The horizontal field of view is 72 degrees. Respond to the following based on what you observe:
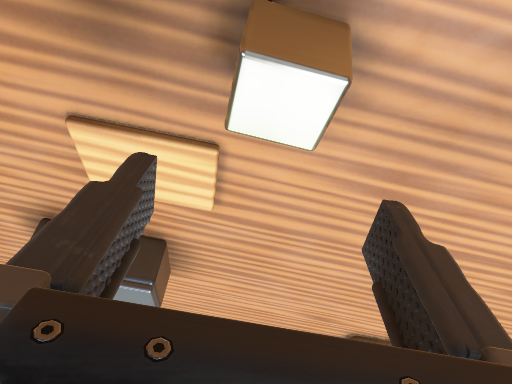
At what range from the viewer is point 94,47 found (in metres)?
0.18

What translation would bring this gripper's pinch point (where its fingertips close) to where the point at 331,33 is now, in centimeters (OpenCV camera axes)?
(2.7, -7.1, -0.7)

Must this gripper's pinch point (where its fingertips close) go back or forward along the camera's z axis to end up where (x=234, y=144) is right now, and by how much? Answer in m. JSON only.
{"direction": "forward", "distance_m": 0.078}

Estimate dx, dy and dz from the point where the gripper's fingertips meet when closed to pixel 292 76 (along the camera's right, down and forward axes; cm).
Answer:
(1.0, -5.0, -1.9)

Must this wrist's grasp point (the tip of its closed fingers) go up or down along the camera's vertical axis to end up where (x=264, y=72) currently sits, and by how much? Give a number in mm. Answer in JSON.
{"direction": "up", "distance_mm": 51}

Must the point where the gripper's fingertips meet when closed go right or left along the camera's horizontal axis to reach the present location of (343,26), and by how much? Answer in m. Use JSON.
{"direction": "right", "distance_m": 0.033}

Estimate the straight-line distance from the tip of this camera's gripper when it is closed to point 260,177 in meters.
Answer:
0.11

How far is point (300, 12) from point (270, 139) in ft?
0.18

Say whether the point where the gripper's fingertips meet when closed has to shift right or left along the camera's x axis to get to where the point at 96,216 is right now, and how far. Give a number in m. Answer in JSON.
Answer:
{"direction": "left", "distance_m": 0.049}

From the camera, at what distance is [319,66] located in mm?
133

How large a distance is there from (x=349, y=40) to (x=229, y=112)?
2.29 inches

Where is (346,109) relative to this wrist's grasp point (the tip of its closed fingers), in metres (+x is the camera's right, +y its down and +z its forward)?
(0.046, -0.051, 0.042)

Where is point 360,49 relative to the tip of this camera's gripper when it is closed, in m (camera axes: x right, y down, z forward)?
(0.045, -0.072, 0.011)

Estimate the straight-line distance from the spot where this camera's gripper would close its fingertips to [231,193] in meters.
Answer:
0.13

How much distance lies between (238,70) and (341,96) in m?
0.04

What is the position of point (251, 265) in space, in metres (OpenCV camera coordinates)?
(-0.005, 0.082, 0.397)

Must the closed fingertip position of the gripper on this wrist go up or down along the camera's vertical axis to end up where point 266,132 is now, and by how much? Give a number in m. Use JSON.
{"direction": "up", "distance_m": 0.033}

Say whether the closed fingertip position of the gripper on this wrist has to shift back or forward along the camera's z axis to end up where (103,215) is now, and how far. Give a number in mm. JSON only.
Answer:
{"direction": "back", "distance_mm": 51}

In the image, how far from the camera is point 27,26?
0.584 feet

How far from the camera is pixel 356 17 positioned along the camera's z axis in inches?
6.01
